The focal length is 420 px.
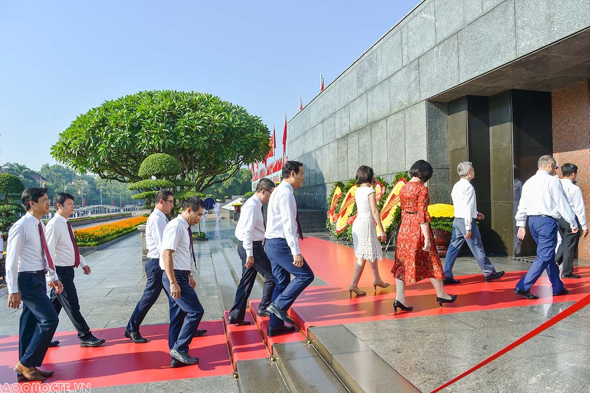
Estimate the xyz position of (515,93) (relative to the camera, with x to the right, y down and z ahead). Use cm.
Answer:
(434, -203, 833)

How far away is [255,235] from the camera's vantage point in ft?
15.3

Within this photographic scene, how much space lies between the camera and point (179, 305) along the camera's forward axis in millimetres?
3891

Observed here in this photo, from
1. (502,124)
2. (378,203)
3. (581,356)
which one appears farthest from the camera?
(378,203)

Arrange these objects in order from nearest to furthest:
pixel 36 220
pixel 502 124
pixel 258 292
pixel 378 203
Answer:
pixel 36 220, pixel 258 292, pixel 502 124, pixel 378 203

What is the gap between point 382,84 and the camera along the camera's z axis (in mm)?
11364

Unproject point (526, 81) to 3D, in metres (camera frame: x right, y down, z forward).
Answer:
(4.24, -2.11, 7.75)

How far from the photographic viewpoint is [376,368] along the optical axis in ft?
10.3

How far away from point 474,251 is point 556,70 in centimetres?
365

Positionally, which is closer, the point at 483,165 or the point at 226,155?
the point at 483,165

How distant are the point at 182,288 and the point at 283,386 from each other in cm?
128

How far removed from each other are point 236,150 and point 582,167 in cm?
1456

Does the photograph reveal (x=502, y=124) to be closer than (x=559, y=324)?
No

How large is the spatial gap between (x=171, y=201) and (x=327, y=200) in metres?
9.77

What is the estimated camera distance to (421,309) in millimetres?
4737

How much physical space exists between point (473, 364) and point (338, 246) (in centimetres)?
829

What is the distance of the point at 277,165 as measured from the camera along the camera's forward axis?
25.7m

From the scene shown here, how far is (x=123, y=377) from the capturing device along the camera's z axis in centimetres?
373

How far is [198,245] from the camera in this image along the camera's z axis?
14323 mm

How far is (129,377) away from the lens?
3.73 metres

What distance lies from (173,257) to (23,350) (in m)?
1.52

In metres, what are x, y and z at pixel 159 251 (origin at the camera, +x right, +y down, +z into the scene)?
(-1.42, 0.58, 4.43)

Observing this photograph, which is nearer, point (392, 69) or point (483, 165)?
point (483, 165)
